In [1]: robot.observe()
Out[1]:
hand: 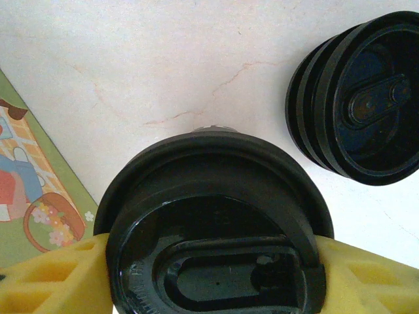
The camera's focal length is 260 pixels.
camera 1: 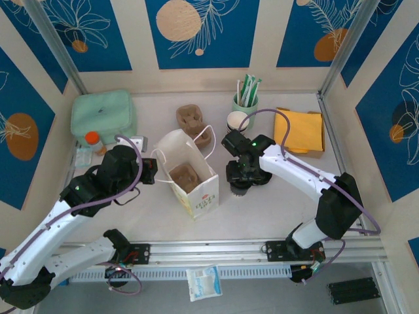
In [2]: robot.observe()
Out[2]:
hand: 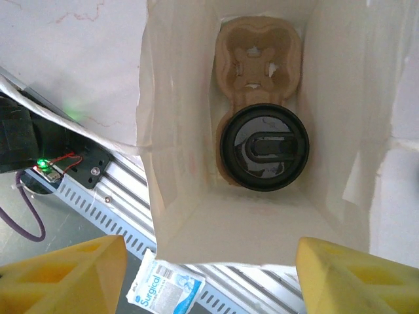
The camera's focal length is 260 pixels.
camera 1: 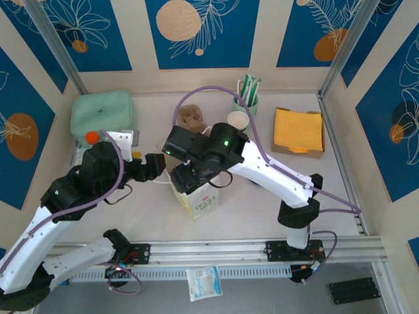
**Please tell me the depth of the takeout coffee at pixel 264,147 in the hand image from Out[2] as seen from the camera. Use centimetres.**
24.6

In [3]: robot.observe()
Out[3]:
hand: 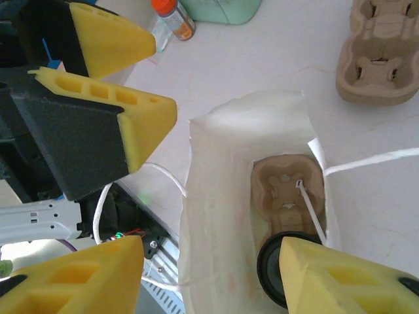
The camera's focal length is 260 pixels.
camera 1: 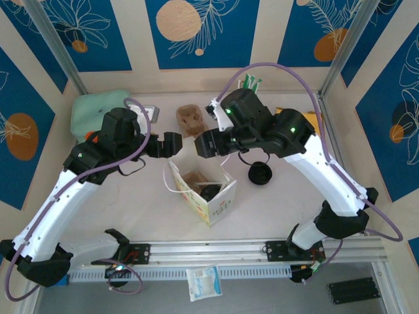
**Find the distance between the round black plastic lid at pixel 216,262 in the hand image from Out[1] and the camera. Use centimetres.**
8.0

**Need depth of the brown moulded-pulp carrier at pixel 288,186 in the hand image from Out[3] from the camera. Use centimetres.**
43.7

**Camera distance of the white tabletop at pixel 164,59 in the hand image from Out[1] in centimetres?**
17.8

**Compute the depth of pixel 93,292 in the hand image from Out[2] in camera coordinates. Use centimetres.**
7.0

